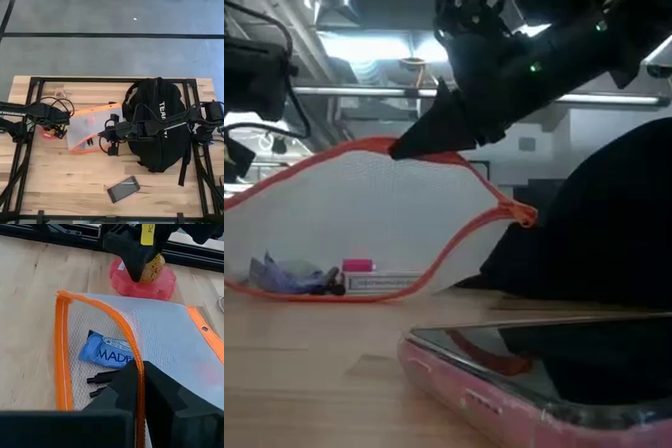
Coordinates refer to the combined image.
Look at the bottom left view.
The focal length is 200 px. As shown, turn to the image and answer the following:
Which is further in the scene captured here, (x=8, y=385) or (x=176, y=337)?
(x=176, y=337)

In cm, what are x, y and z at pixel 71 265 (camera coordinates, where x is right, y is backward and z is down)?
(-7.5, -37.3, -13.0)

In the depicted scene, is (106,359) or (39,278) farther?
(39,278)

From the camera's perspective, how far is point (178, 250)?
475mm

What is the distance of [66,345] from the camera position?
256mm

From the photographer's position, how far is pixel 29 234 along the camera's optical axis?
1.308 feet

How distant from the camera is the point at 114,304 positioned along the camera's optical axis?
32.0 cm

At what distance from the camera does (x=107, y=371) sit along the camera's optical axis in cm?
24.2

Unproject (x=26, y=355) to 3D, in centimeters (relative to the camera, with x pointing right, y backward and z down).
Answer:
(-10.1, -24.2, 2.2)

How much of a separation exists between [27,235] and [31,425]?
0.449m

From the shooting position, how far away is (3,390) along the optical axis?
0.212 m

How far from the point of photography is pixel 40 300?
0.303m

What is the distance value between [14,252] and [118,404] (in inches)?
15.60

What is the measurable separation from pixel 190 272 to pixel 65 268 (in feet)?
0.890

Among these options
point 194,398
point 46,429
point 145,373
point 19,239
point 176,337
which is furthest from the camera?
point 19,239

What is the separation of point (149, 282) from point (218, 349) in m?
0.154

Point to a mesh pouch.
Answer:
[171, 336]

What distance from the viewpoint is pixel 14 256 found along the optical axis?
0.361 metres
